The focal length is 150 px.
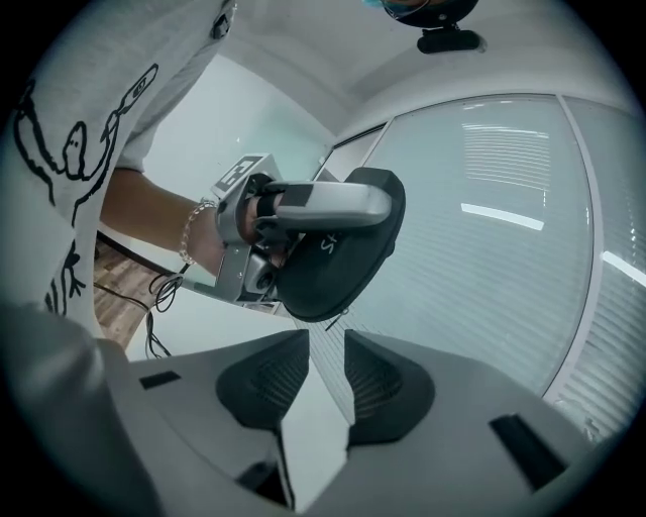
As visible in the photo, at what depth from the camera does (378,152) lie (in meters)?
0.824

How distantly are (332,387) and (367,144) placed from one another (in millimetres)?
1732

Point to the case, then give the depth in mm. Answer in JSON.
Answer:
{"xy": [338, 265], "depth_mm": 104}

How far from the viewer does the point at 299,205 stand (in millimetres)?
101

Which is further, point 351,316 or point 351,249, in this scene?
point 351,316

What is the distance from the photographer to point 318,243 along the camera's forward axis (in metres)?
0.114

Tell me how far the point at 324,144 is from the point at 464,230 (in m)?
1.810

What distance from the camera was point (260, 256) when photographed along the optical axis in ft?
0.401

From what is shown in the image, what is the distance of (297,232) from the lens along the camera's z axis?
0.386 feet

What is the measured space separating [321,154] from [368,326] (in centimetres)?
184.0

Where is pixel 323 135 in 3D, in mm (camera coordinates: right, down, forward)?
(-11, -1448, 1539)

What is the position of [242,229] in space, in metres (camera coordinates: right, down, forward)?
(-0.069, -0.023, 0.119)

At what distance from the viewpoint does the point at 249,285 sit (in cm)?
11.8

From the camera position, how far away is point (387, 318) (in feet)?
1.451

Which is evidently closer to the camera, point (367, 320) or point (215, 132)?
point (367, 320)

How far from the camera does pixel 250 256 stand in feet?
0.392

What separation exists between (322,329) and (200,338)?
55.1cm

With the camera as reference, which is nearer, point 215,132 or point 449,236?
point 449,236
